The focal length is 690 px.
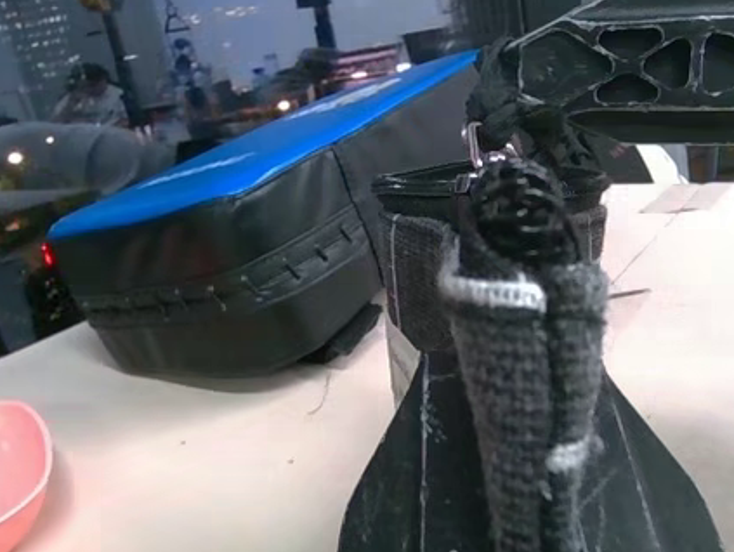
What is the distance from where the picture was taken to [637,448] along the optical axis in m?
0.07

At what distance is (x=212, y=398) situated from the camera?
400mm

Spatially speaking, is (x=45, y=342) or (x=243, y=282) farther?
(x=45, y=342)

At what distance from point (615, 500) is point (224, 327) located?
0.35 m

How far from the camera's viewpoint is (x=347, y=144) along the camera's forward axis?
41.7 centimetres

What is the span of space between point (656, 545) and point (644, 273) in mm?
422

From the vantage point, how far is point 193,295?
0.40 meters

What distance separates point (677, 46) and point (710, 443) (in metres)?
0.21

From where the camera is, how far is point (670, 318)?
376 mm

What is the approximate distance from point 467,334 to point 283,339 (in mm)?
335

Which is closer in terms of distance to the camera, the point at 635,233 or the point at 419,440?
the point at 419,440

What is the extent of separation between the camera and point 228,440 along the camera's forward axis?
35.3 cm

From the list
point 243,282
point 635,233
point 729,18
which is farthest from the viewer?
point 635,233

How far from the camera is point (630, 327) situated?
377mm

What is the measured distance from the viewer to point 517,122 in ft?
0.37

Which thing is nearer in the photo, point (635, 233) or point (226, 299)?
point (226, 299)

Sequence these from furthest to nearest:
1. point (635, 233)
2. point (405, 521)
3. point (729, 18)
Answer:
point (635, 233) → point (729, 18) → point (405, 521)

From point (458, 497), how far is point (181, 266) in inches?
13.82

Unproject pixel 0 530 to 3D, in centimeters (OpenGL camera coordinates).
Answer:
(-14.5, -10.1, -28.0)

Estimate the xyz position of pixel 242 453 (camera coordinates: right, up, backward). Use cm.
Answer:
(-6.0, -8.7, -33.8)

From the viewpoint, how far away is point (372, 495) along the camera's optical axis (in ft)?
0.22

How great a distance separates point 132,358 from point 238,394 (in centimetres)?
10.0

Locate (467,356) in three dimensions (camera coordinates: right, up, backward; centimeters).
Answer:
(0.9, -0.7, -6.0)
